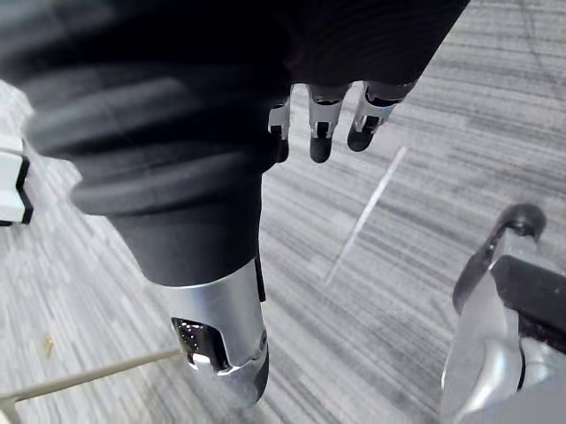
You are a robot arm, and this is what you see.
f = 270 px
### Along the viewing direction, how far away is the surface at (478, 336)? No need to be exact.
16 cm

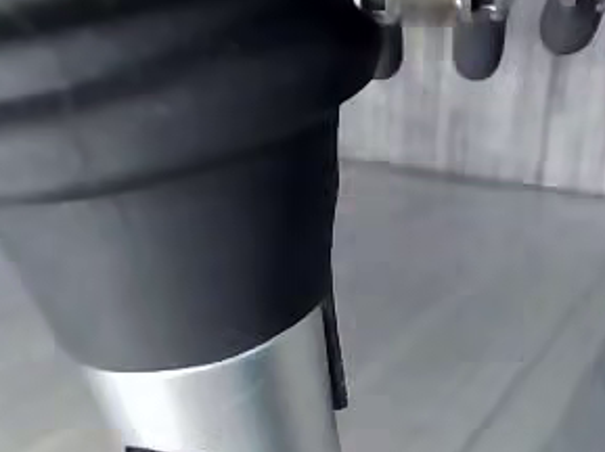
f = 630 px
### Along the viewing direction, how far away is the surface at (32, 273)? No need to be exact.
7 cm

